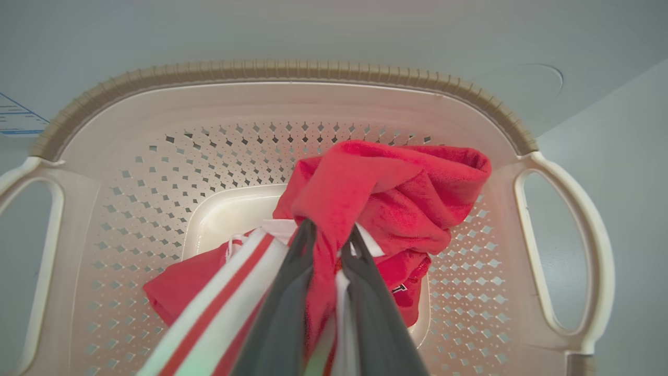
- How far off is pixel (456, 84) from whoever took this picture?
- 14.4 cm.
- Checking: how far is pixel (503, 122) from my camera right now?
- 14.1 cm.
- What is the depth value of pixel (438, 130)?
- 16.8 cm.
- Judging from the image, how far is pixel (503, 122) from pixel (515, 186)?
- 3.6 cm.
